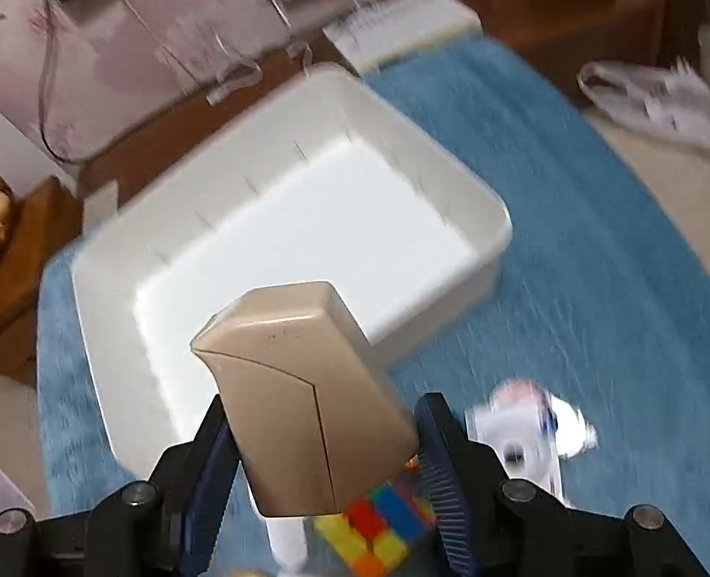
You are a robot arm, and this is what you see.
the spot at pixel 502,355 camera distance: 0.341m.
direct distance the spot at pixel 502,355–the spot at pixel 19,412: 1.744m.
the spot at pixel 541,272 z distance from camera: 0.359m.
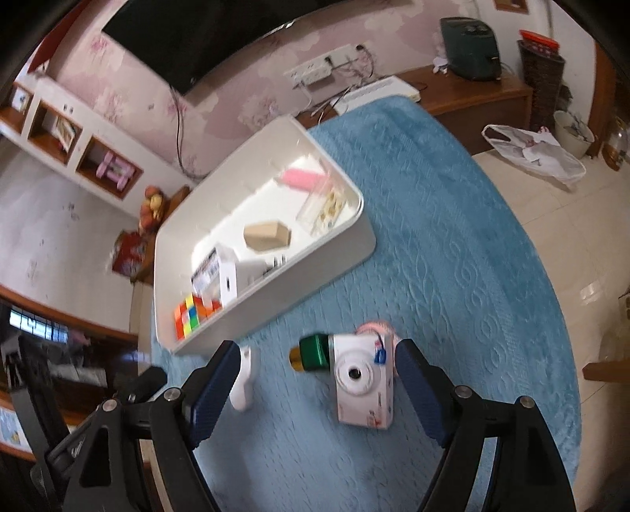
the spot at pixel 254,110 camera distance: 0.914m.
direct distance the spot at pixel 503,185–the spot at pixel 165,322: 1.241m.
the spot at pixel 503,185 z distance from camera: 0.784m.
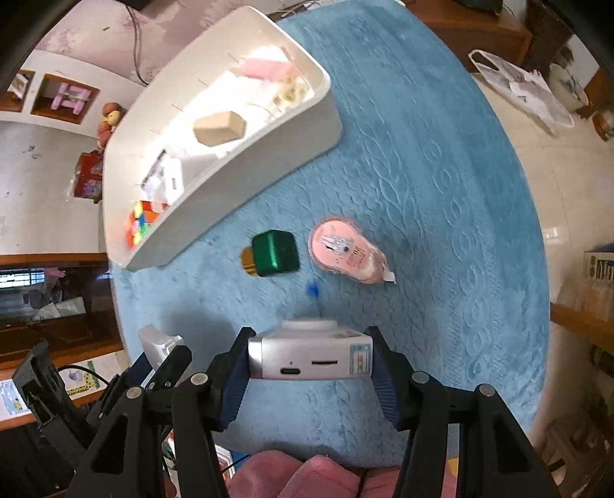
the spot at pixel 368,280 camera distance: 0.185m.
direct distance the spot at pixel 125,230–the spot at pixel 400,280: 0.346m.
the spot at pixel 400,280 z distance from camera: 0.187m.
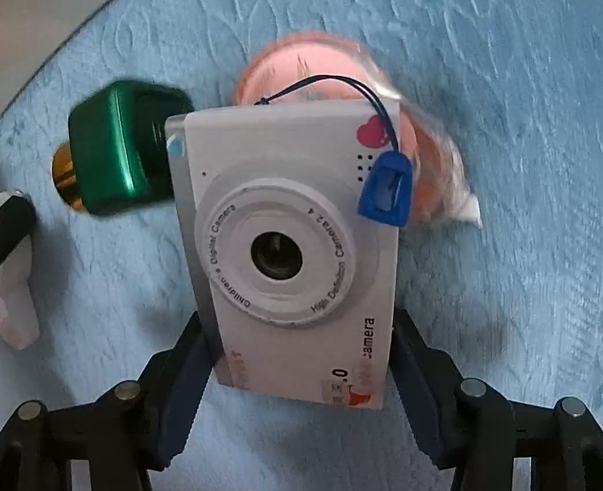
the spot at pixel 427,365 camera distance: 0.083m.
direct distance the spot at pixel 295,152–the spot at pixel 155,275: 0.082m.
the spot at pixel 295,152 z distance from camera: 0.068m.
